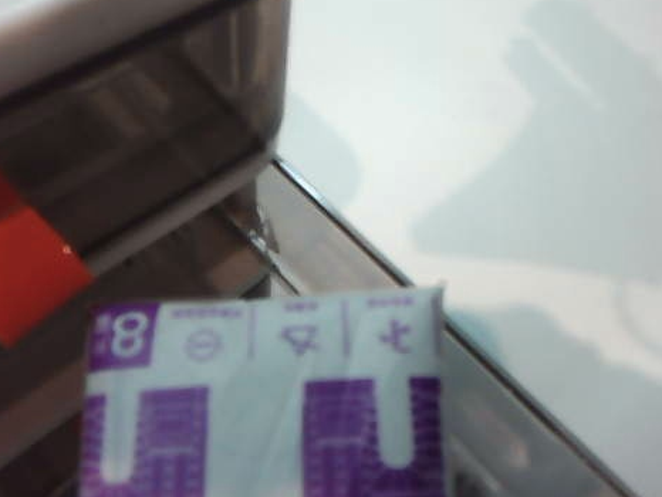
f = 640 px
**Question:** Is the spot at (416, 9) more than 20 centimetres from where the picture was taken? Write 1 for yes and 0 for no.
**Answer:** 1

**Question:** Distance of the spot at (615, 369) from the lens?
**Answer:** Roughly 23.1 centimetres.

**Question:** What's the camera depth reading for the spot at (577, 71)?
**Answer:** Roughly 30.8 centimetres.

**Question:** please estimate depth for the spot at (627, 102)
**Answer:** Roughly 30.0 centimetres.

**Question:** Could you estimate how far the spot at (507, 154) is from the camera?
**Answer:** Roughly 27.9 centimetres.

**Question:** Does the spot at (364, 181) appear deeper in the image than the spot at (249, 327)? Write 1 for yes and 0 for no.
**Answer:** 1

